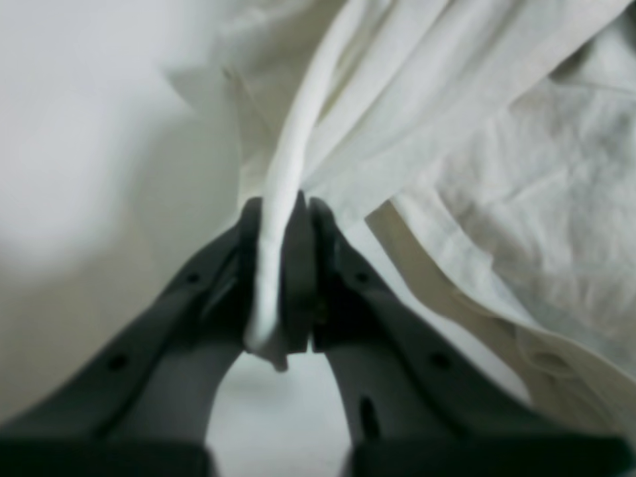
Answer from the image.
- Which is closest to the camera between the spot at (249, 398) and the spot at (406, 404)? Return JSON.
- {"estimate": "spot at (406, 404)"}
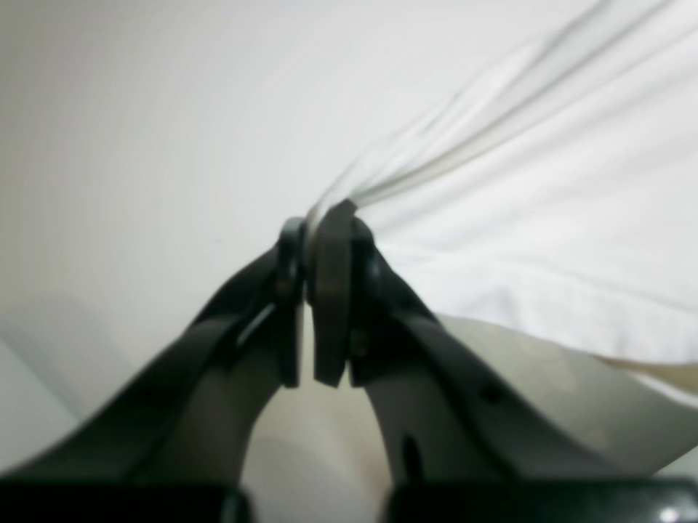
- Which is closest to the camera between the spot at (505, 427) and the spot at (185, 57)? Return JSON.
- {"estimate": "spot at (505, 427)"}
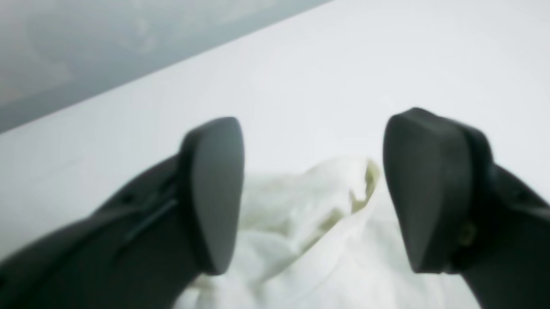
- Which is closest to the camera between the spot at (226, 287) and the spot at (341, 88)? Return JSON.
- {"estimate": "spot at (226, 287)"}
